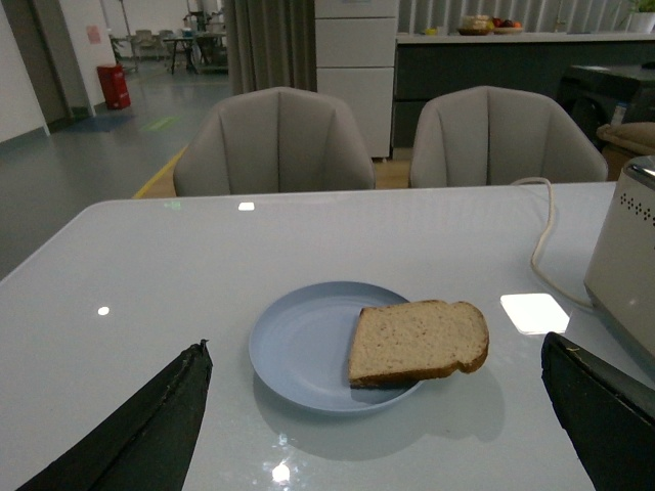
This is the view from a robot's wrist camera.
Prompt: How far is the plate @ 301,338 from the tool's pointing line, up or down, in the wrist camera image?
Response: Move 25.1 centimeters down.

Prompt: Vertically, in the tool's frame, how far is it from the tool tip's line to the light brown bread slice?
Response: I'd say 20.9 centimeters down.

Prompt: In which lateral direction, left or right, does the plate @ 301,338 sit relative to the gripper?
Response: Pretty sure it's left.

